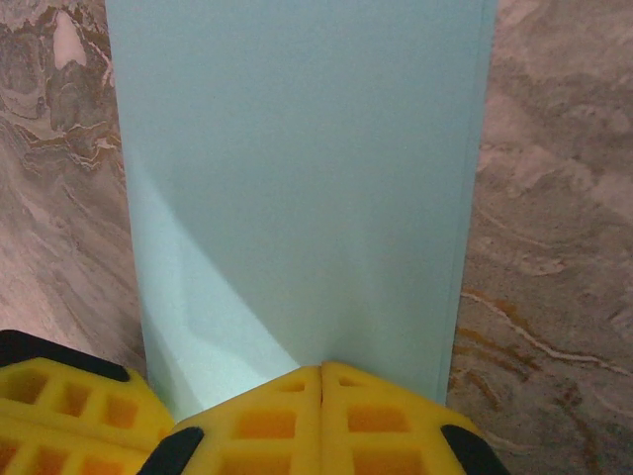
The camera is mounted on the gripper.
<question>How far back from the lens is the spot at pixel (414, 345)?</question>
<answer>8.0 cm</answer>
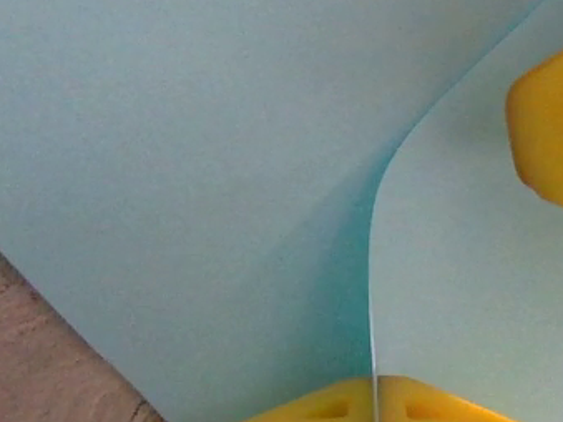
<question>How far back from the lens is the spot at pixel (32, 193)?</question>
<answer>8.0 cm</answer>
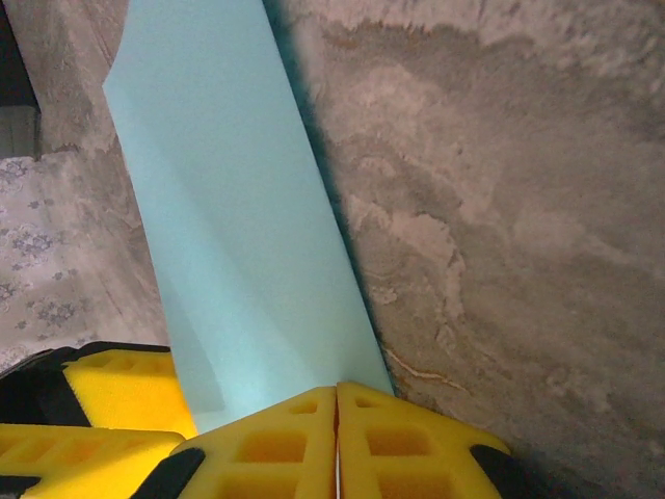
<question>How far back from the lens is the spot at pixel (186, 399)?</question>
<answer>15.3 cm</answer>
